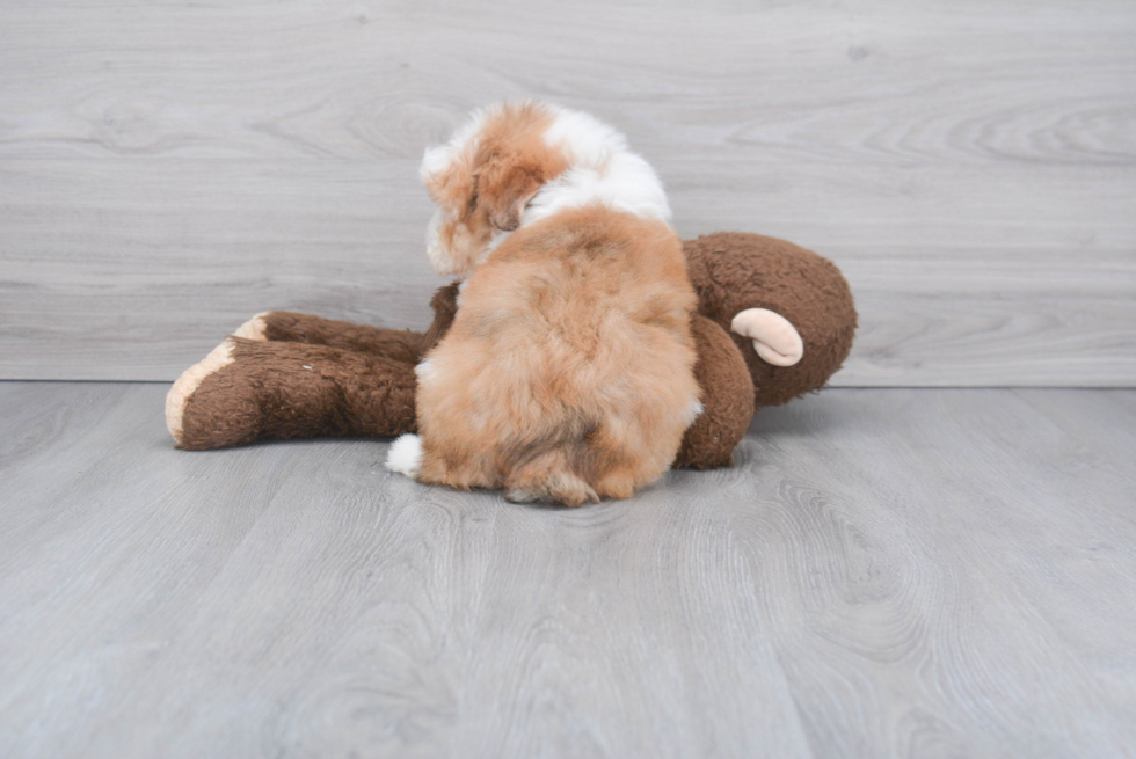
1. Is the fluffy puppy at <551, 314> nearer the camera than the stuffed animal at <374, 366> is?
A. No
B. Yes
B
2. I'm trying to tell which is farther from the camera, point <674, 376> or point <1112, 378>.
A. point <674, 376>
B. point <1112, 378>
B
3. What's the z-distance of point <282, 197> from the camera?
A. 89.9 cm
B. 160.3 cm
A
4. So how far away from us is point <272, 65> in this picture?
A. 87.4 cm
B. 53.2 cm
A
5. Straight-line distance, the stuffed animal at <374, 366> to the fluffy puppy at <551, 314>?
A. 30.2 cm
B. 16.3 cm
B
